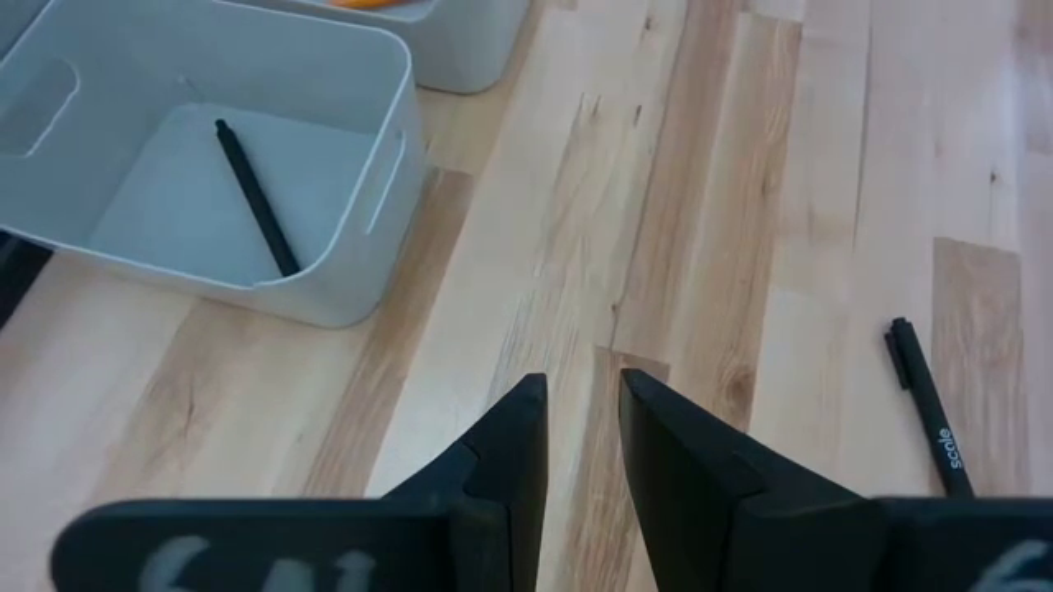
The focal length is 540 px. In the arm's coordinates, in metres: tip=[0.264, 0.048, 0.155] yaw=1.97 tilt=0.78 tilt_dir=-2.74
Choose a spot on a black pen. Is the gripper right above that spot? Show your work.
Black pen: at (900, 337)
Spot straight below the gripper: (556, 483)
Offset right in the picture: about 0.182 m
Offset up in the picture: about 0.070 m
Picture right, in the arm's axes = (cos(yaw), sin(yaw)) = (cos(1.97), sin(1.97)) = (-0.389, 0.921)
Picture up, in the arm's axes = (-sin(yaw), cos(yaw)) = (-0.921, -0.389)
Move = offset right * picture right + offset up * picture up = 0.182 * (-0.389, 0.921) + 0.070 * (-0.921, -0.389) = (-0.135, 0.140) m
Target = tip + move = (0.264, 0.048) + (-0.135, 0.140) = (0.129, 0.188) m
Distance to move = sqrt((-0.135)^2 + 0.140^2) = 0.194 m
Lined up (within 0.02 m)? 0.194 >= 0.02, so no
